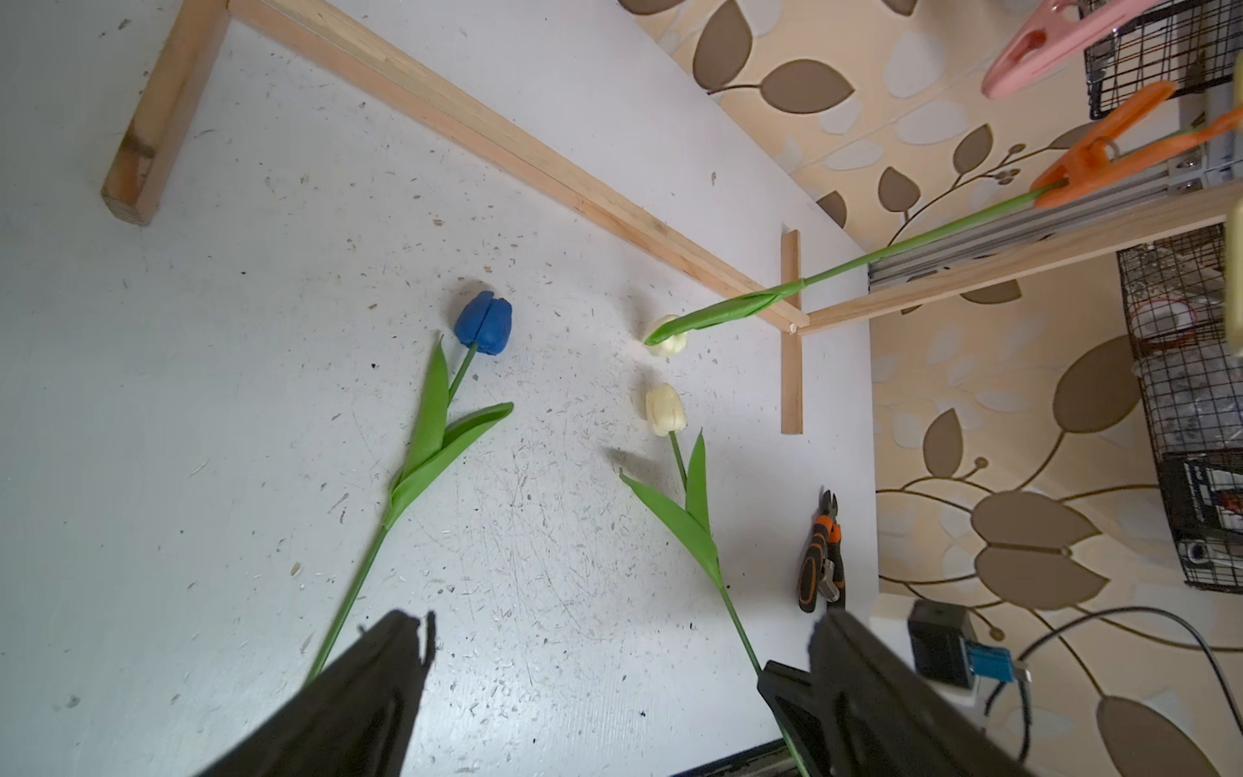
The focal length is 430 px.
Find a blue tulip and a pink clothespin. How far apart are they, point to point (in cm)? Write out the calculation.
Blue tulip: pixel (485, 322), depth ≈ 30.0 cm
Pink clothespin: pixel (1051, 36), depth ≈ 20.7 cm
Gap in the image plane ≈ 32.0 cm
Depth gap = 30.0 - 20.7 = 9.3 cm
Straight-line distance = √(gap in the image plane² + depth gap²) = √(32.0² + 9.3²) = 33.3 cm
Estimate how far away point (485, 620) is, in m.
0.303
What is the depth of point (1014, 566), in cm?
63.2
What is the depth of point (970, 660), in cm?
23.2
